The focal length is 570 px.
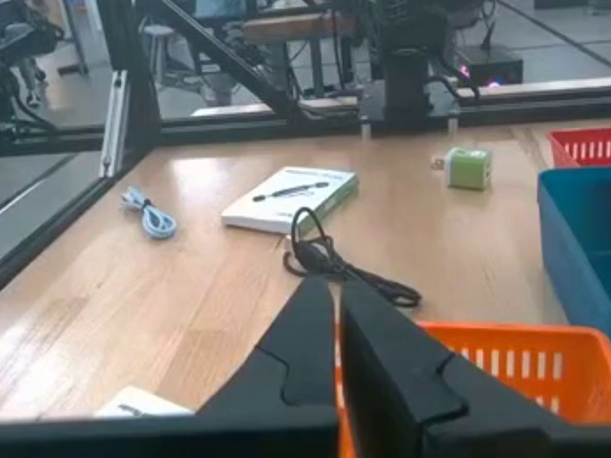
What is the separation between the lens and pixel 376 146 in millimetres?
688

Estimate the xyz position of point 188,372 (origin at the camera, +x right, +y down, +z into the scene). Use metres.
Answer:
(-0.072, 0.089, 0.353)

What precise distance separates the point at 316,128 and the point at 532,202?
0.323 metres

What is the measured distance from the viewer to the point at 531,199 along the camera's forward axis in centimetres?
51.3

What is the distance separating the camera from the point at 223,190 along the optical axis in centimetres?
62.1

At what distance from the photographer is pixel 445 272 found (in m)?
0.422

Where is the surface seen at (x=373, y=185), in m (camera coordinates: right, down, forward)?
(0.069, -0.045, 0.584)

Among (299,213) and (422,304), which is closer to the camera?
(422,304)

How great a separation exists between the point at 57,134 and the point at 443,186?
1.912 feet

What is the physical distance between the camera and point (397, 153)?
661 millimetres

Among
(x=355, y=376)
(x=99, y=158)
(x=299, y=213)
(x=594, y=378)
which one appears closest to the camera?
(x=355, y=376)

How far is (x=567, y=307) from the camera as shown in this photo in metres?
0.350

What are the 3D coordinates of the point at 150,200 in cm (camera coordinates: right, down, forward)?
(-15.8, -2.9, 57.7)

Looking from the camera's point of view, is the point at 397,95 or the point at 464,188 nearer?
the point at 464,188

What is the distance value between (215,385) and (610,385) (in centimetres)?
20.9

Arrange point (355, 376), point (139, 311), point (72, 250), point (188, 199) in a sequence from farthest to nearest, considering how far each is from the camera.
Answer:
point (188, 199) → point (72, 250) → point (139, 311) → point (355, 376)

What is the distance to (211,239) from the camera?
513 millimetres

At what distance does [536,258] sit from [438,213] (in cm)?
10.7

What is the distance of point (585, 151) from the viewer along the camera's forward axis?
1.646 ft

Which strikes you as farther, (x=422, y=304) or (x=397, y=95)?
(x=397, y=95)

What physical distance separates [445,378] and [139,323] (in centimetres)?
36.7

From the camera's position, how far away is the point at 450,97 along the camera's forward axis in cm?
73.7

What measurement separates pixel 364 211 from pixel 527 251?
0.153 meters
